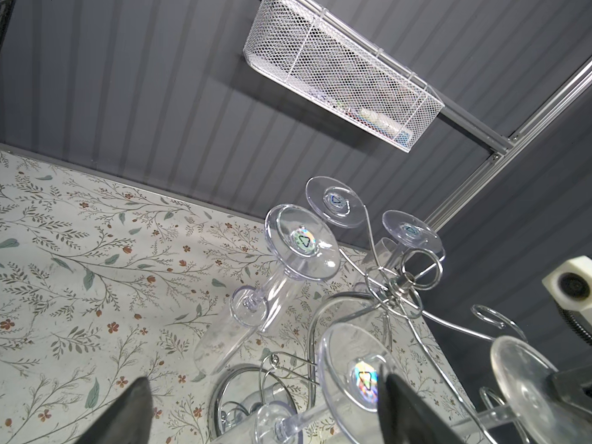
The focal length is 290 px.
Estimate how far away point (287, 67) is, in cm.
48.7
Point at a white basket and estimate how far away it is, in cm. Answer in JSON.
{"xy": [298, 51], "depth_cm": 47.3}
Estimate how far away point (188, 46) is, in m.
0.555
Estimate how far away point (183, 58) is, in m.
0.568
